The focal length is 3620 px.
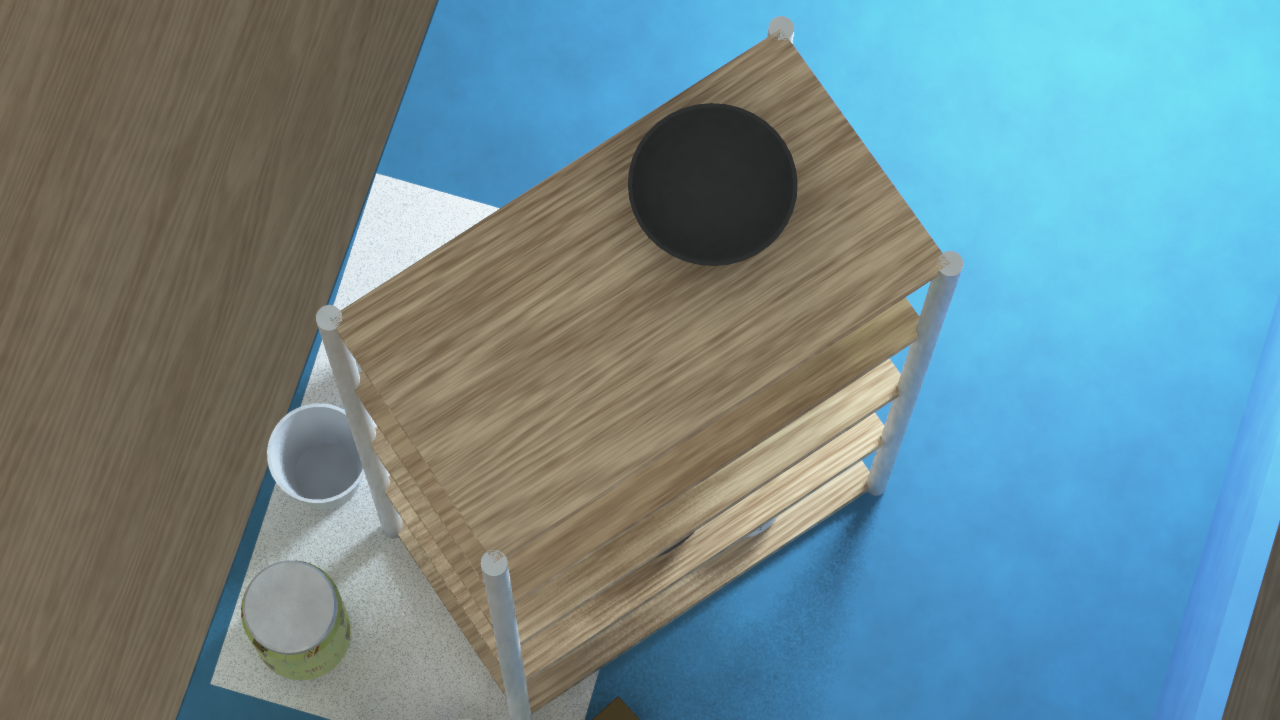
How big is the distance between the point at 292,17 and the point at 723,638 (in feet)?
3.83

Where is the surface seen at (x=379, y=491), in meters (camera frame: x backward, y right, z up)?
(-2.999, -0.216, -0.109)

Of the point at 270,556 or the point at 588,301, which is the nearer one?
the point at 588,301

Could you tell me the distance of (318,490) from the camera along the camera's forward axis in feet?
10.50

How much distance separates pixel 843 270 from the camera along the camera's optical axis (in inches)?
98.17

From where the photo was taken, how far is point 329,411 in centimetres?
313.8

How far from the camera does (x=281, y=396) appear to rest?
393.9 centimetres

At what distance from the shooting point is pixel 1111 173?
3.28 meters

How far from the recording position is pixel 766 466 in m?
2.83

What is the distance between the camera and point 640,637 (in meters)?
3.16

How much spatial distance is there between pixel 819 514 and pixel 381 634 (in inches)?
15.69

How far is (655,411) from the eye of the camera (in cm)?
246.9

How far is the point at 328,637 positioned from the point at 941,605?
1.782ft

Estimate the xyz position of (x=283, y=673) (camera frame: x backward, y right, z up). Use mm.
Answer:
(-3135, -308, -271)

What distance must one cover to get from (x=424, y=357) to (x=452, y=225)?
79.7 cm

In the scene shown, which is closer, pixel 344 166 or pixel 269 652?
pixel 269 652

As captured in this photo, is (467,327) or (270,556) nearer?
(467,327)

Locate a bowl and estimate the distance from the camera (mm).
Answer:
(712, 184), 2504 mm
